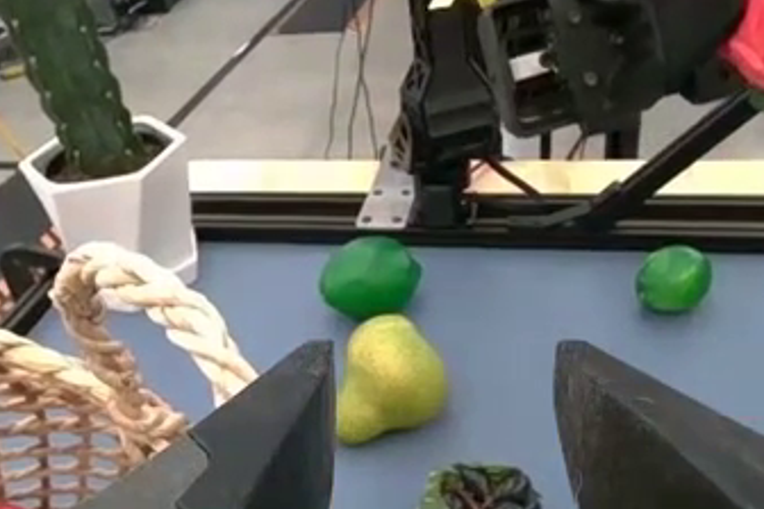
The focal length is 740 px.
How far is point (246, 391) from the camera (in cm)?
8.6
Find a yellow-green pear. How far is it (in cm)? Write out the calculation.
Position in the image: (394, 389)
Endpoints: (367, 321), (399, 428)
Size in the image = √((399 − 367)² + (428 − 321)²) = 112 px
True size ≈ 7.7 cm
Depth = focal length × true size / size in the image = 740 × 7.7 / 112 = 50.9 cm
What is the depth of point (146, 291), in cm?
16.3
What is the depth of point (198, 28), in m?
4.352
